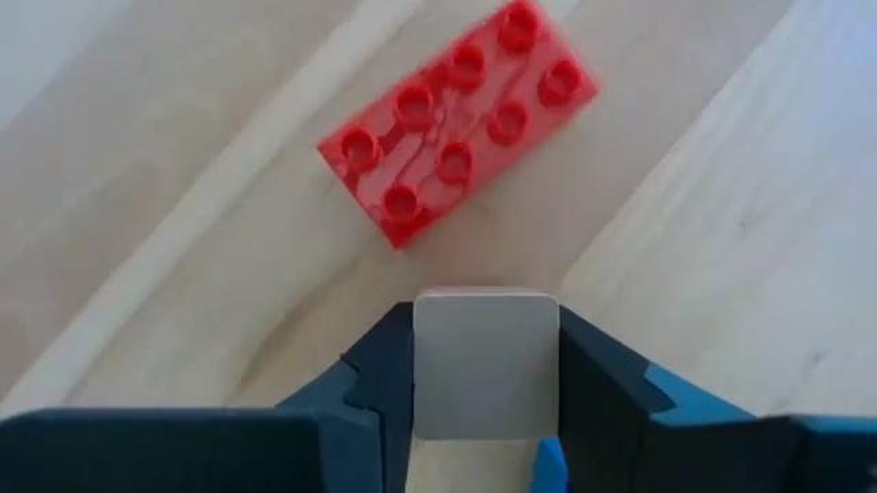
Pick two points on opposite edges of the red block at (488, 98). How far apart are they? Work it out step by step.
True size ≈ 6.7 cm
Endpoints: (355, 198), (565, 42)
Size in pixels = sqrt((565 - 355)^2 + (198 - 42)^2) = 262 px
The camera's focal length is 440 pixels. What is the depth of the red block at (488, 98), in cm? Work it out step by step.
Depth = focal length * true size / size in pixels = 440 * 6.7 / 262 = 11.3 cm
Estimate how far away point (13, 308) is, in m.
0.119
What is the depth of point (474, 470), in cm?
12.7
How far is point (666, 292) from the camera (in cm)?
13.2
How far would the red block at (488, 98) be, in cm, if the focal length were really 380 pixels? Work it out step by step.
Depth = focal length * true size / size in pixels = 380 * 6.7 / 262 = 9.7 cm
